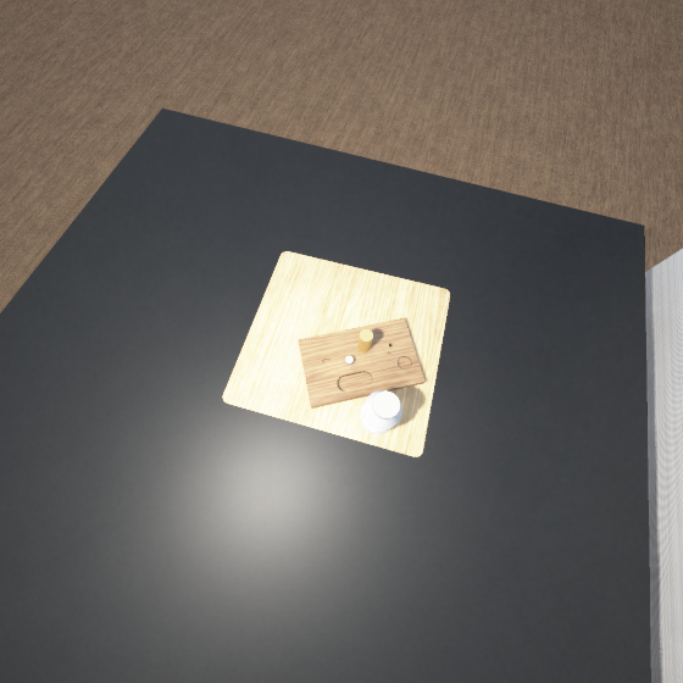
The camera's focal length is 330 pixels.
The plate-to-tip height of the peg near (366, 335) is 4.5 centimetres.
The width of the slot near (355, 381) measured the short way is 2.4 centimetres.
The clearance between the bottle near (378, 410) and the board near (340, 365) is 0.9 centimetres.
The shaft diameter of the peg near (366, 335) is 1.8 centimetres.
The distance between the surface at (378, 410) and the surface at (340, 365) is 12.5 centimetres.
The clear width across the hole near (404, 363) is 2.1 centimetres.
